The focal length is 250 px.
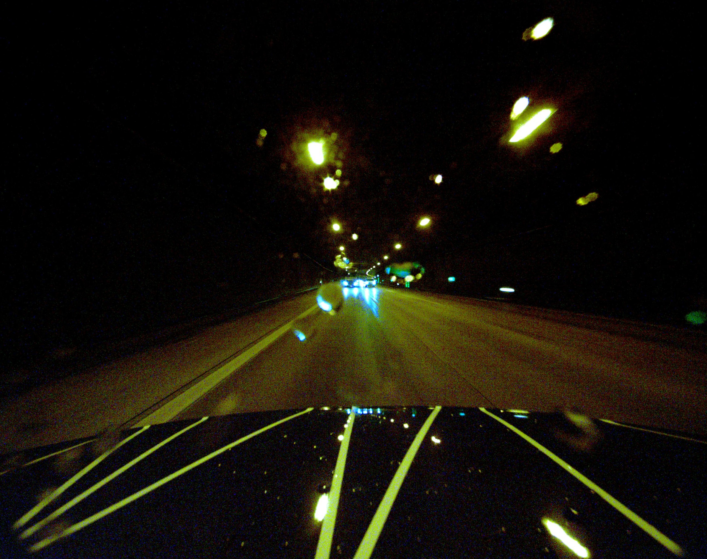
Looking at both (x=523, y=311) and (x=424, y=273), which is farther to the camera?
(x=424, y=273)

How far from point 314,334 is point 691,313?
11325 millimetres

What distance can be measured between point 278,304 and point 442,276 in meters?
19.4

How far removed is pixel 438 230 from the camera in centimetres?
2182

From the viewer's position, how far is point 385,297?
68.7ft

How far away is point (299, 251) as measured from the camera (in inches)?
1012

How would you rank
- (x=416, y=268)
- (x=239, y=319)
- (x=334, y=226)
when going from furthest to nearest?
1. (x=416, y=268)
2. (x=334, y=226)
3. (x=239, y=319)

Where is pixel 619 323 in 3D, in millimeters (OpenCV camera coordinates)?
(8632, 1348, 8110)

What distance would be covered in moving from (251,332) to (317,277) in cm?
3277

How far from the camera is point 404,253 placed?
37.6 meters

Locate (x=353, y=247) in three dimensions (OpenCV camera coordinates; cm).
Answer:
(-20, -438, 3164)

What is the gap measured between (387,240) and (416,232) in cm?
447

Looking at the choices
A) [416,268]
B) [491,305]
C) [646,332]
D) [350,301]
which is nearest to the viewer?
[646,332]

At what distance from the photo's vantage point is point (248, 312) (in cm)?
1220

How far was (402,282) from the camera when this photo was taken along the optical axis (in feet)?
169

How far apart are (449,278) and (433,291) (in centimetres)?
311

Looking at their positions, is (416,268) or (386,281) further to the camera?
(386,281)

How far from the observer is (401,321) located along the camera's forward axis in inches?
375

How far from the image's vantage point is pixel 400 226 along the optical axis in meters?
20.5

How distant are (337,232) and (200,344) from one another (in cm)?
1716

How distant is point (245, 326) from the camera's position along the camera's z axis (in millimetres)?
9356

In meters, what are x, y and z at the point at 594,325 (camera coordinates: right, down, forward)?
(7.60, 1.38, 7.87)

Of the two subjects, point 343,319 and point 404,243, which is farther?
point 404,243
